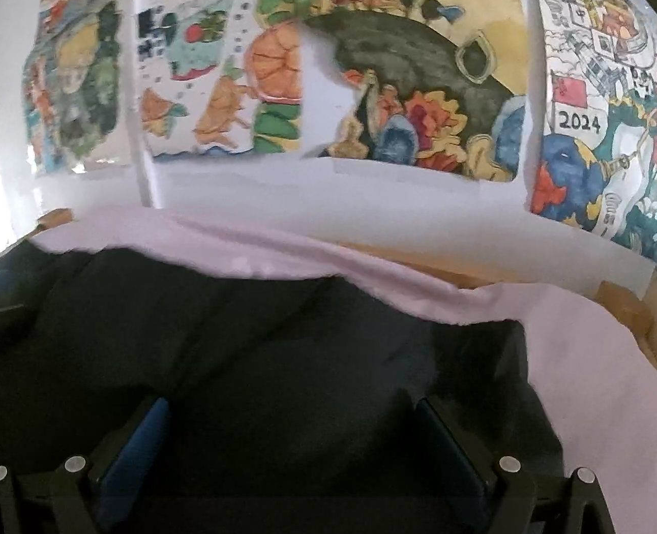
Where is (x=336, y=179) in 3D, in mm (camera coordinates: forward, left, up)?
(383, -12, 111)

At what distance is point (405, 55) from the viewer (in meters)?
0.280

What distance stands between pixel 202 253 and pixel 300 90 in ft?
0.747

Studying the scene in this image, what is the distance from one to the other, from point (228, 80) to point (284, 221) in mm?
215

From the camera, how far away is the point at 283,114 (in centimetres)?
35.4

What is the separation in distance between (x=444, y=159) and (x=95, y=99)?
0.591 meters

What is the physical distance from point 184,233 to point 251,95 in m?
0.197

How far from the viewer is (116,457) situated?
0.054 metres

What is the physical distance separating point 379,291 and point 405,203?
0.418 ft

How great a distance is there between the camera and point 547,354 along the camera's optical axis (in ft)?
0.656

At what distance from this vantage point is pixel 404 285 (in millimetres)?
310

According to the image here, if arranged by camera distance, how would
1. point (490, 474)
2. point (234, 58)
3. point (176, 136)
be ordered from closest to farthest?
1. point (490, 474)
2. point (234, 58)
3. point (176, 136)

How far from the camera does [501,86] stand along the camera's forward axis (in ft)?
0.860

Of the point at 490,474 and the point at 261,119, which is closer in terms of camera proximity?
the point at 490,474

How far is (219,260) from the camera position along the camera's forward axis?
324mm

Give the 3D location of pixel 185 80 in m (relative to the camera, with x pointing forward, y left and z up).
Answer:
(0.352, 0.190, 0.274)

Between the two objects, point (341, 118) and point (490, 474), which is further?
point (341, 118)

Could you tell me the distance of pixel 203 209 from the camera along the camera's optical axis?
1.509ft

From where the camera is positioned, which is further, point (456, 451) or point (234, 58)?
point (234, 58)

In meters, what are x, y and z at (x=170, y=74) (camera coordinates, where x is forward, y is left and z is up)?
(0.351, 0.217, 0.293)

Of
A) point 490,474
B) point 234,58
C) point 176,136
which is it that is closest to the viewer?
point 490,474

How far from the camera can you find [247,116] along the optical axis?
0.362 m

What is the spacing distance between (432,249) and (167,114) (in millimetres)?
420
